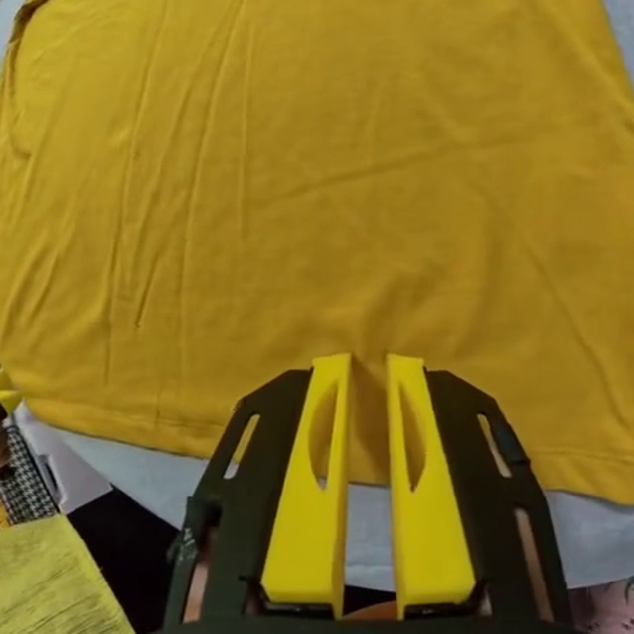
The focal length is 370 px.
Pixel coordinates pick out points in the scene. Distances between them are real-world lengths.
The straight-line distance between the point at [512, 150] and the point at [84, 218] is 14.0 inches.
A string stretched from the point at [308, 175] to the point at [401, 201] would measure 2.5 inches.
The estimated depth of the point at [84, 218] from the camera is 12.6 inches.
